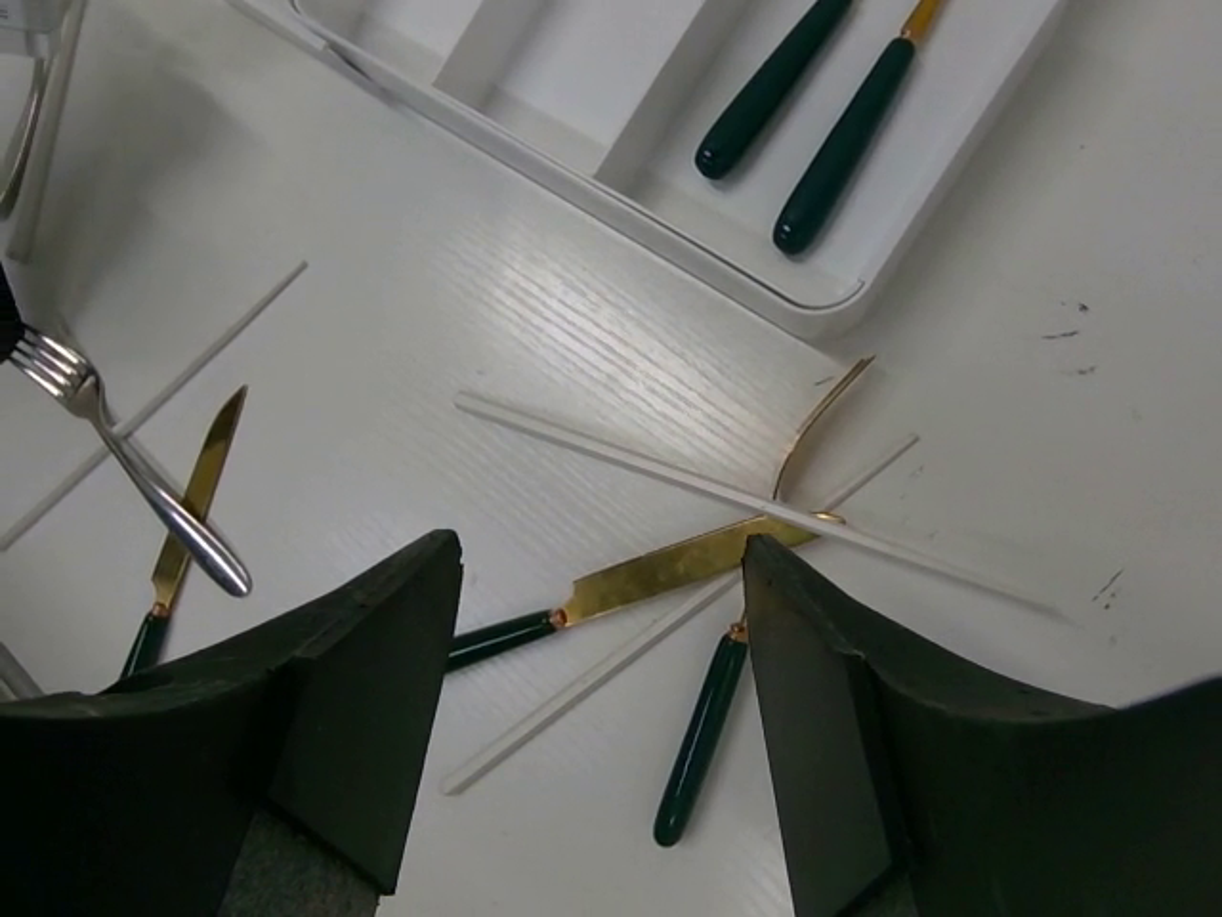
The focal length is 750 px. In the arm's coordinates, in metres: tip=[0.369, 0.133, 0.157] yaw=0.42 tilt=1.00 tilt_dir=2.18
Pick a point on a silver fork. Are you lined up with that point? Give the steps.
Silver fork: at (52, 363)
Where the gripper would land if lowered straight down: (713, 541)
Offset right in the image: about -0.348 m
Offset up in the image: about 0.087 m
Image right, in the arm's axes = (cos(yaw), sin(yaw)) = (cos(0.42), sin(0.42)) = (0.913, 0.408)
Image up, in the arm's axes = (-sin(yaw), cos(yaw)) = (-0.408, 0.913)
Move = offset right * image right + offset up * image up = -0.348 * (0.913, 0.408) + 0.087 * (-0.408, 0.913) = (-0.353, -0.063) m
New position = tip + move = (0.369, 0.133) + (-0.353, -0.063) = (0.016, 0.070) m
Distance to move = sqrt((-0.353)^2 + (-0.063)^2) = 0.359 m
Lined up (within 0.02 m)? 0.359 >= 0.02, so no
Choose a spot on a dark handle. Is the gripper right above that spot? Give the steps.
Dark handle: at (812, 201)
Where the gripper would land if lowered straight down: (713, 541)
Offset right in the image: about 0.039 m
Offset up in the image: about 0.119 m
Image right, in the arm's axes = (cos(yaw), sin(yaw)) = (cos(0.42), sin(0.42)) = (0.913, 0.408)
Image up, in the arm's axes = (-sin(yaw), cos(yaw)) = (-0.408, 0.913)
Move = offset right * image right + offset up * image up = 0.039 * (0.913, 0.408) + 0.119 * (-0.408, 0.913) = (-0.013, 0.125) m
New position = tip + move = (0.369, 0.133) + (-0.013, 0.125) = (0.356, 0.258) m
Distance to move = sqrt((-0.013)^2 + 0.125^2) = 0.126 m
Lined up (within 0.02 m)? 0.126 >= 0.02, so no
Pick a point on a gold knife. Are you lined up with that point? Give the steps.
Gold knife: at (172, 564)
Where the gripper would land if lowered straight down: (713, 541)
Offset right in the image: about -0.261 m
Offset up in the image: about -0.015 m
Image right, in the arm's axes = (cos(yaw), sin(yaw)) = (cos(0.42), sin(0.42)) = (0.913, 0.408)
Image up, in the arm's axes = (-sin(yaw), cos(yaw)) = (-0.408, 0.913)
Move = offset right * image right + offset up * image up = -0.261 * (0.913, 0.408) + (-0.015) * (-0.408, 0.913) = (-0.232, -0.120) m
New position = tip + move = (0.369, 0.133) + (-0.232, -0.120) = (0.137, 0.013) m
Distance to move = sqrt((-0.232)^2 + (-0.120)^2) = 0.261 m
Lined up (within 0.02 m)? 0.261 >= 0.02, so no
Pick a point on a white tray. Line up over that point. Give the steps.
White tray: at (596, 96)
Where the gripper would land if lowered straight down: (713, 541)
Offset right in the image: about -0.046 m
Offset up in the image: about 0.179 m
Image right, in the arm's axes = (cos(yaw), sin(yaw)) = (cos(0.42), sin(0.42)) = (0.913, 0.408)
Image up, in the arm's axes = (-sin(yaw), cos(yaw)) = (-0.408, 0.913)
Move = offset right * image right + offset up * image up = -0.046 * (0.913, 0.408) + 0.179 * (-0.408, 0.913) = (-0.115, 0.145) m
New position = tip + move = (0.369, 0.133) + (-0.115, 0.145) = (0.254, 0.278) m
Distance to move = sqrt((-0.115)^2 + 0.145^2) = 0.185 m
Lined up before the move (within 0.02 m)? 0.185 >= 0.02, so no
